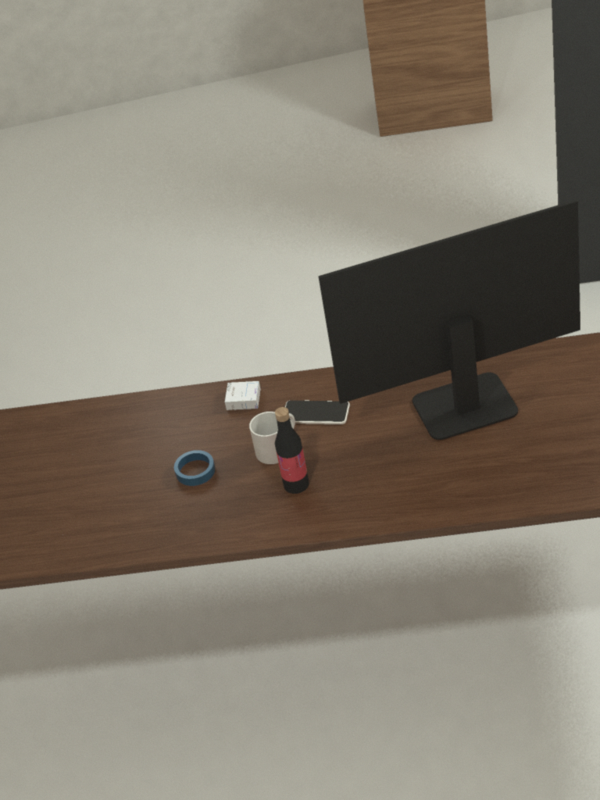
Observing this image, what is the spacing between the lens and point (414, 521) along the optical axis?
3.353 m

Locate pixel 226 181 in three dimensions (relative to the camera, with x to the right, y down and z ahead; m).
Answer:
(-0.273, -0.807, 5.574)

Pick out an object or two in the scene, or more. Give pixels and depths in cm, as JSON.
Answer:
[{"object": "monitor", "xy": [455, 315], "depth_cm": 340.7}, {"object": "bottle", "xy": [290, 455], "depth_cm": 338.5}]

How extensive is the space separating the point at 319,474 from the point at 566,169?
1.560 m

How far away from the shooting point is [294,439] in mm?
3373

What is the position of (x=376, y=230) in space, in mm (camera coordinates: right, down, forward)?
(264, -588, 5220)

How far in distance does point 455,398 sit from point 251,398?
0.504 m

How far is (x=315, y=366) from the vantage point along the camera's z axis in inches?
186.42

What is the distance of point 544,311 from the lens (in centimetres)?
347.7

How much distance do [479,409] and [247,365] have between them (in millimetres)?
1354

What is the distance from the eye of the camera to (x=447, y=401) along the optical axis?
11.843ft

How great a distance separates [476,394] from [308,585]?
833 millimetres

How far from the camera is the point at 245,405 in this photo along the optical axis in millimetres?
3697

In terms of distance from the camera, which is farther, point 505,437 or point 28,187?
point 28,187

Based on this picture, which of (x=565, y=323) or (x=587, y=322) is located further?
(x=587, y=322)

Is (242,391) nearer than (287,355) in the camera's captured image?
Yes

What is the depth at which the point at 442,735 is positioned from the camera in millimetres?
3658

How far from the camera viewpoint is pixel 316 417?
3.636 m
